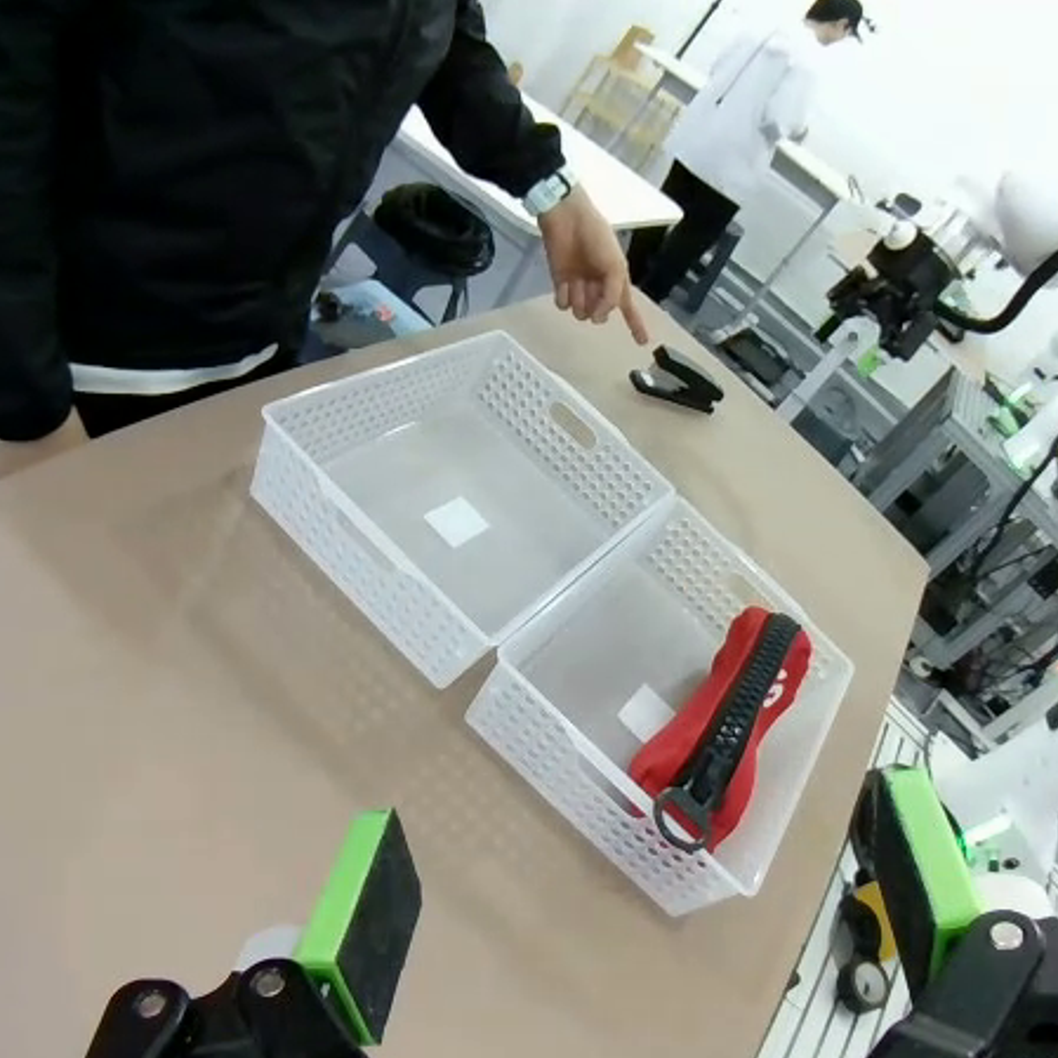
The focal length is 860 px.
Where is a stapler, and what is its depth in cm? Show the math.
Location: (675, 380)
Edge pixels: (650, 368), (719, 402)
Size in pixels = √((719 - 650)² + (402 - 368)²) = 77 px
Actual size ≈ 9.4 cm
Distance = focal length × actual size / size in pixels = 860 × 9.4 / 77 = 105.0 cm
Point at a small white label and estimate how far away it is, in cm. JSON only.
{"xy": [458, 521], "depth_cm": 65.7}
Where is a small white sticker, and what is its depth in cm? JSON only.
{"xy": [646, 715], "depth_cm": 63.3}
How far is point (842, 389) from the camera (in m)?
3.37
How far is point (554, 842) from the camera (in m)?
0.52
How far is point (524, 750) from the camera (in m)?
0.53
